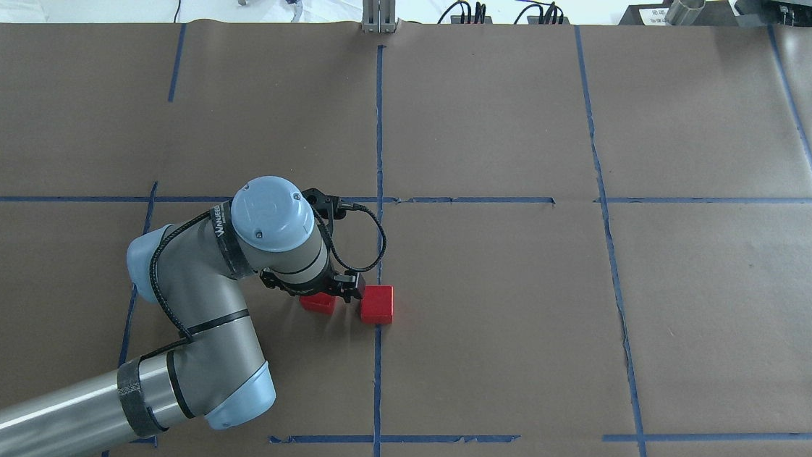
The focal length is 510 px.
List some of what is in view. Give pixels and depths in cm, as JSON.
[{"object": "aluminium profile post", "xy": [378, 17], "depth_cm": 99.2}, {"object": "metal cup", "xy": [681, 12], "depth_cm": 107.5}]
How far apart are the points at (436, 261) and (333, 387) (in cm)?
26.6
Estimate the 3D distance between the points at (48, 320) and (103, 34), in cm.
59.4
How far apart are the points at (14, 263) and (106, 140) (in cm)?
26.5
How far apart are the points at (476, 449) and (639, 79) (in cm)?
76.8
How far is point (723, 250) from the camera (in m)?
0.865
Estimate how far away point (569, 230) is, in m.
0.883
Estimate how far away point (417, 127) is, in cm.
95.1
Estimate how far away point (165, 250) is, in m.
0.512
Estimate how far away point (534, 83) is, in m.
0.986
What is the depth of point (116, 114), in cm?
95.6
